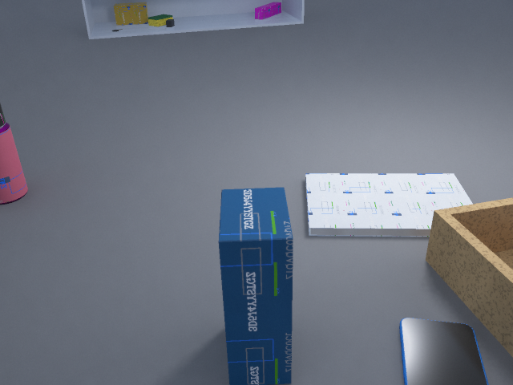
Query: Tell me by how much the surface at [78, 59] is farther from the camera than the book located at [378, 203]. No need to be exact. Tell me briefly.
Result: By about 858 millimeters.
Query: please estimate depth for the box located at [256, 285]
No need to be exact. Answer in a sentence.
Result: I'd say 415 millimeters.
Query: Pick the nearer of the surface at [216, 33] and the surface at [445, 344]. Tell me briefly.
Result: The surface at [445, 344], it seems.
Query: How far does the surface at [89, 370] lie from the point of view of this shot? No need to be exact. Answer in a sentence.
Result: It's 496 millimeters away.
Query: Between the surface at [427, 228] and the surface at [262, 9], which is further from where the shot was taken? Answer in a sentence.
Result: The surface at [262, 9] is deeper.
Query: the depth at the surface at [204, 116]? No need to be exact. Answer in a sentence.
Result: The depth is 1115 millimeters.
